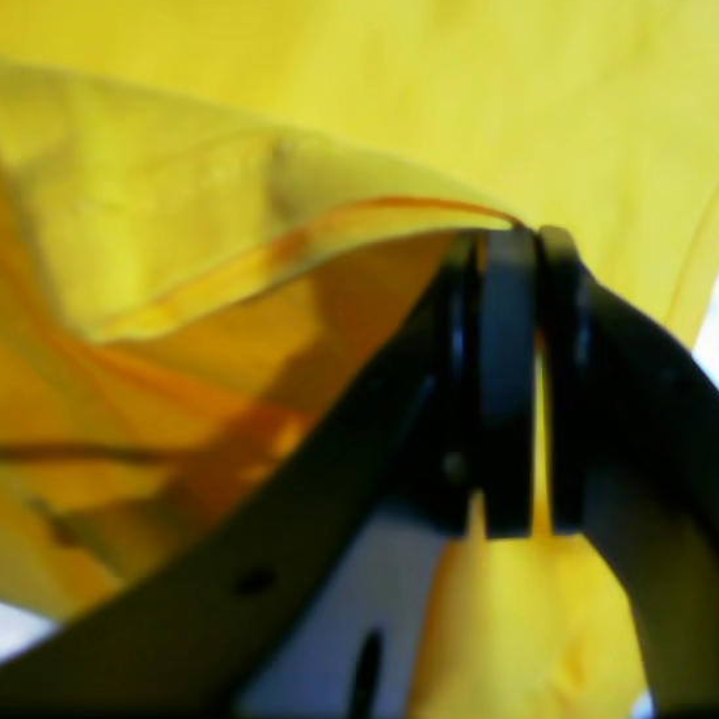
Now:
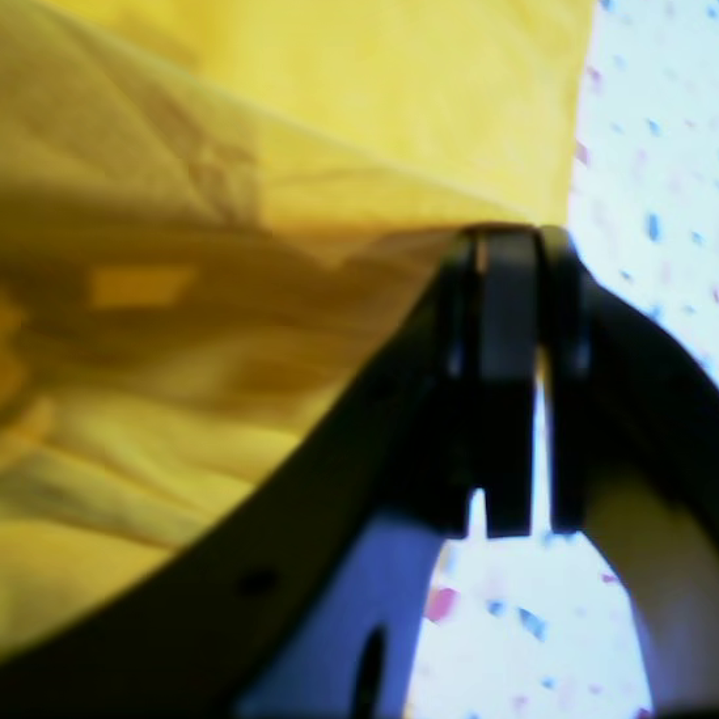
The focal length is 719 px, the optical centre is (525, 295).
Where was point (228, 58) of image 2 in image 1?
out of view
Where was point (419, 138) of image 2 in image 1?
out of view
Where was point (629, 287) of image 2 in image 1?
out of view
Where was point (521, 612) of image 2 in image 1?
out of view
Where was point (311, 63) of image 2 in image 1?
out of view
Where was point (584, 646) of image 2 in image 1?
out of view
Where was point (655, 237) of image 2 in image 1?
out of view
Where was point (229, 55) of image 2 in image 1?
out of view
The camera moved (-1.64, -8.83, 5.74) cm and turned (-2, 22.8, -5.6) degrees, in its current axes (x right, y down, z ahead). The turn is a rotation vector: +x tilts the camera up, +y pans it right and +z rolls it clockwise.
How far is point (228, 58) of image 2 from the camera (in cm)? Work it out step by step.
In image 1: out of view, so can't triangulate
Depth by eye ~ 18.7 cm
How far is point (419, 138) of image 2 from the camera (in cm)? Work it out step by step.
In image 1: out of view, so can't triangulate
Depth by eye ~ 23.2 cm
